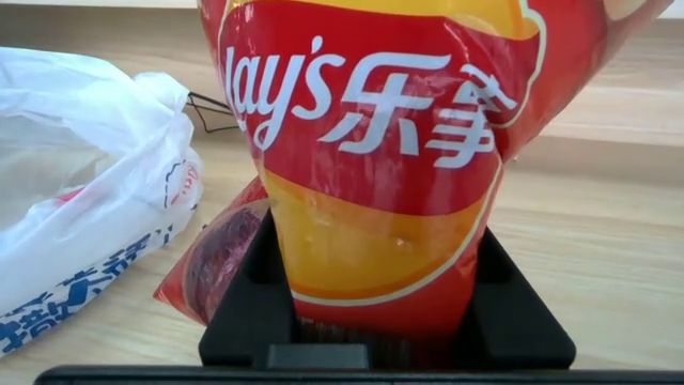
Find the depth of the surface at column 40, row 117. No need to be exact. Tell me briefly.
It's roughly 303 mm from the lens.

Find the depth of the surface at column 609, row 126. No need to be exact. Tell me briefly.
It's roughly 441 mm from the lens.

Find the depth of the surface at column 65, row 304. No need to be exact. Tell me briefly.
It's roughly 212 mm from the lens.

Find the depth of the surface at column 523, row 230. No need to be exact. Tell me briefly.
It's roughly 316 mm from the lens.

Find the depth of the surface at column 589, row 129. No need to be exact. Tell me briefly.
It's roughly 448 mm from the lens.

